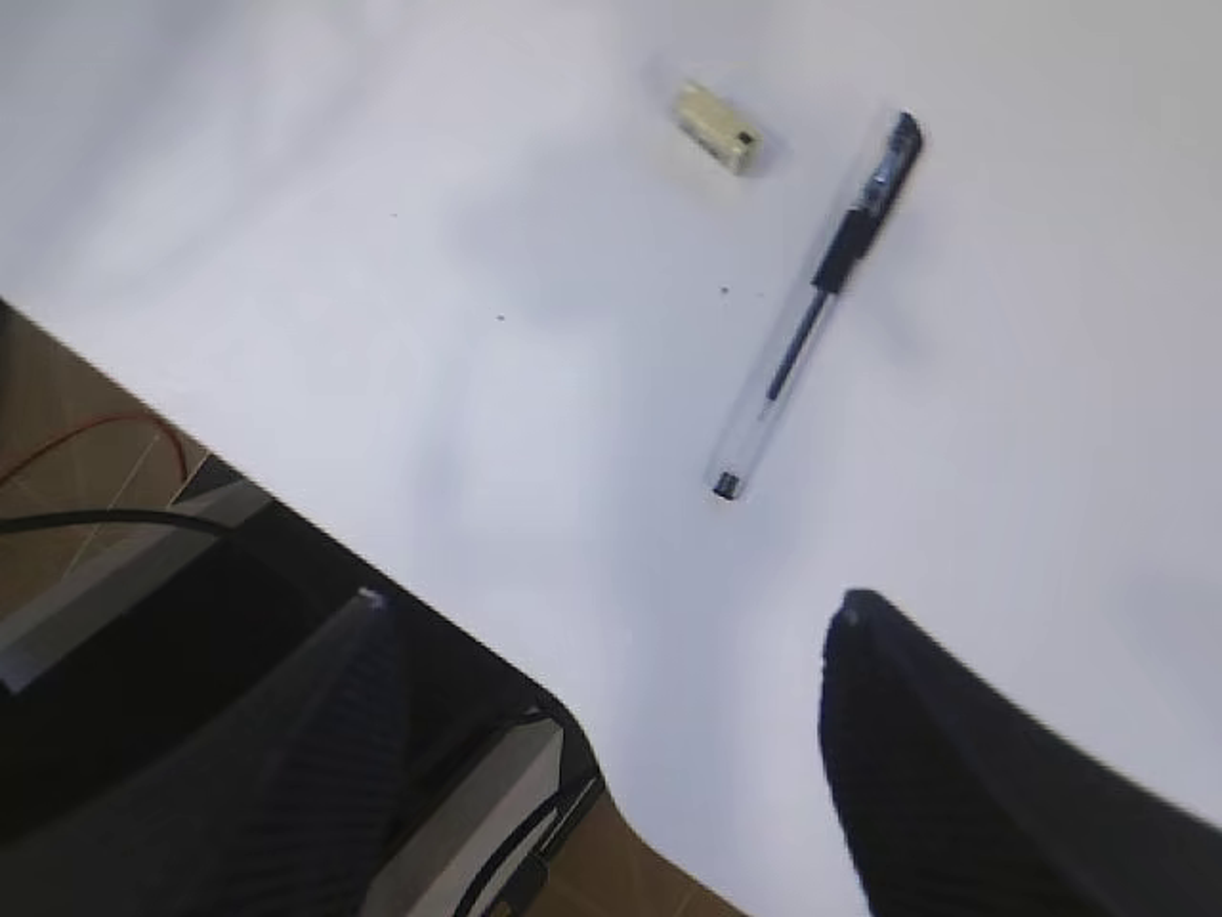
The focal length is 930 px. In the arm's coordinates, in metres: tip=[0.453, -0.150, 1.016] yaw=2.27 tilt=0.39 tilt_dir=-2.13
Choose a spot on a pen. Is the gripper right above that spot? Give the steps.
Pen: pixel (863, 220)
Going straight down, the gripper lands at: (667, 455)
Gap right in the picture ≈ 0.069 m
Gap up in the picture ≈ 0.085 m
Picture right, in the arm's axes = (cos(yaw), sin(yaw)) = (cos(2.27), sin(2.27)) = (-0.644, 0.765)
Picture up, in the arm's axes = (-sin(yaw), cos(yaw)) = (-0.765, -0.644)
Move = gap right × picture right + gap up × picture up = 0.069 × (-0.644, 0.765) + 0.085 × (-0.765, -0.644) = (-0.109, -0.002) m
Goal = tip + move = (0.453, -0.150) + (-0.109, -0.002) = (0.344, -0.152) m
Distance to move = √((-0.109)² + (-0.002)²) = 0.109 m
Lined up (within 0.02 m)? 0.109 ≥ 0.02, so no
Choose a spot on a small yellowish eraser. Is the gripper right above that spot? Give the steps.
Small yellowish eraser: pixel (707, 119)
Going straight down, the gripper lands at: (667, 455)
Gap right in the picture ≈ 0.014 m
Gap up in the picture ≈ 0.118 m
Picture right, in the arm's axes = (cos(yaw), sin(yaw)) = (cos(2.27), sin(2.27)) = (-0.644, 0.765)
Picture up, in the arm's axes = (-sin(yaw), cos(yaw)) = (-0.765, -0.644)
Move = gap right × picture right + gap up × picture up = 0.014 × (-0.644, 0.765) + 0.118 × (-0.765, -0.644) = (-0.099, -0.065) m
Goal = tip + move = (0.453, -0.150) + (-0.099, -0.065) = (0.354, -0.215) m
Distance to move = √((-0.099)² + (-0.065)²) = 0.118 m
Lined up (within 0.02 m)? 0.118 ≥ 0.02, so no
